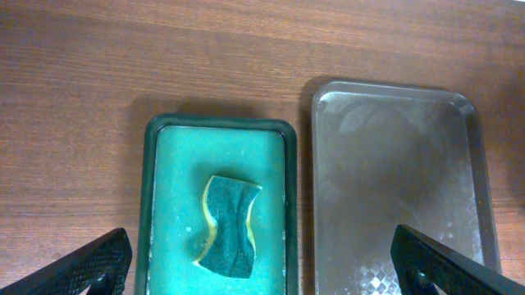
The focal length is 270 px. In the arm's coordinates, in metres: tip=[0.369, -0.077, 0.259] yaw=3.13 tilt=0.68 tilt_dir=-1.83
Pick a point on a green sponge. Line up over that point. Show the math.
Green sponge: at (226, 257)
Spot straight below the gripper: (224, 213)
Gap right in the picture ≈ 0.004 m
Gap up in the picture ≈ -0.052 m
Picture right, in the arm's axes = (cos(yaw), sin(yaw)) = (cos(3.13), sin(3.13)) = (-1.000, 0.012)
Picture up, in the arm's axes = (-sin(yaw), cos(yaw)) = (-0.012, -1.000)
Move = gap right × picture right + gap up × picture up = 0.004 × (-1.000, 0.012) + (-0.052) × (-0.012, -1.000) = (-0.003, 0.052) m
Target = tip + move = (0.369, -0.077) + (-0.003, 0.052) = (0.366, -0.025) m
Length of the move = √((-0.003)² + 0.052²) = 0.052 m
Already lined up (within 0.02 m)? 0.052 ≥ 0.02, so no
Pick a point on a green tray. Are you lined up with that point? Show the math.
Green tray: at (166, 120)
Spot straight below the gripper: (224, 213)
Gap right in the picture ≈ -0.078 m
Gap up in the picture ≈ 0.117 m
Picture right, in the arm's axes = (cos(yaw), sin(yaw)) = (cos(3.13), sin(3.13)) = (-1.000, 0.012)
Picture up, in the arm's axes = (-sin(yaw), cos(yaw)) = (-0.012, -1.000)
Move = gap right × picture right + gap up × picture up = -0.078 × (-1.000, 0.012) + 0.117 × (-0.012, -1.000) = (0.077, -0.118) m
Target = tip + move = (0.369, -0.077) + (0.077, -0.118) = (0.446, -0.195) m
Length of the move = √(0.077² + (-0.118)²) = 0.141 m
Lined up (within 0.02 m)? 0.141 ≥ 0.02, so no
